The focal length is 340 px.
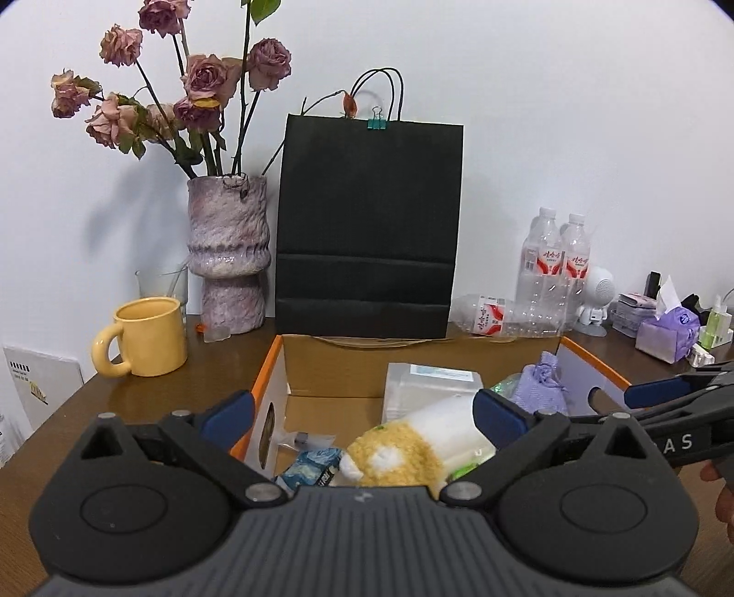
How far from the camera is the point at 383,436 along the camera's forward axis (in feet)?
0.690

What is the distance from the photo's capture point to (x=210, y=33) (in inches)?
17.13

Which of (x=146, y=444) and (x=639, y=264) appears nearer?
(x=146, y=444)

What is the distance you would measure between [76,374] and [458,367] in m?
0.895

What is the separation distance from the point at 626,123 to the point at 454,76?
0.420 metres

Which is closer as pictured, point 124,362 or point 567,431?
point 567,431

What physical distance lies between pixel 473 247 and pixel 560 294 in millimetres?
195

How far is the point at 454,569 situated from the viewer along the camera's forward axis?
0.130ft

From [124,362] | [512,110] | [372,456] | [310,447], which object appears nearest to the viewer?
[372,456]

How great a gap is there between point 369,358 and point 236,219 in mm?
272

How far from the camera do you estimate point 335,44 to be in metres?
0.466

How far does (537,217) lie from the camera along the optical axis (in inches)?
22.26

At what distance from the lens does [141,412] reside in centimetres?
29.6

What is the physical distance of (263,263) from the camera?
1.617 feet

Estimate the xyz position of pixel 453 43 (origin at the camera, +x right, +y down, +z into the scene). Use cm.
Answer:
(16.1, -47.7, 46.8)

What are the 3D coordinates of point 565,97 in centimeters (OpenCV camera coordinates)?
(39.8, -41.8, 49.7)

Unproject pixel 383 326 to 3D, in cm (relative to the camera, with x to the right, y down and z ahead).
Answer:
(2.7, 2.6, 49.6)

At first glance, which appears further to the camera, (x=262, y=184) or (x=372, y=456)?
(x=262, y=184)

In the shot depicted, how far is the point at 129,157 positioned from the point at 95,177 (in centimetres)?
10.2

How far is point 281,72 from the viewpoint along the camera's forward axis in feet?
1.136

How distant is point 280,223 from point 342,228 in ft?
0.279

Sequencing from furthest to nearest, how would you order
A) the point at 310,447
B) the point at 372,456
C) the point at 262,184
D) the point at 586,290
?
the point at 586,290, the point at 262,184, the point at 310,447, the point at 372,456

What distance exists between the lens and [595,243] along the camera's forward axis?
59.3 cm
